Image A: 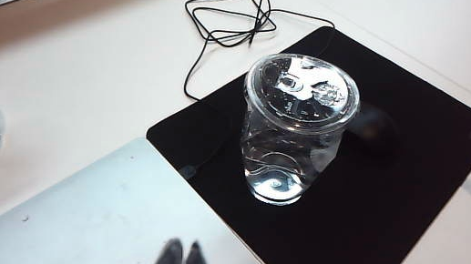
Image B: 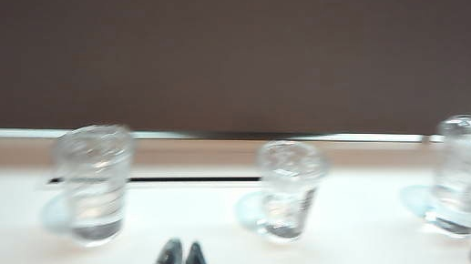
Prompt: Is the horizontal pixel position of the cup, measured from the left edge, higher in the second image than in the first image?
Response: no

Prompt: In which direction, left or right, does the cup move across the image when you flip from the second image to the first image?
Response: right

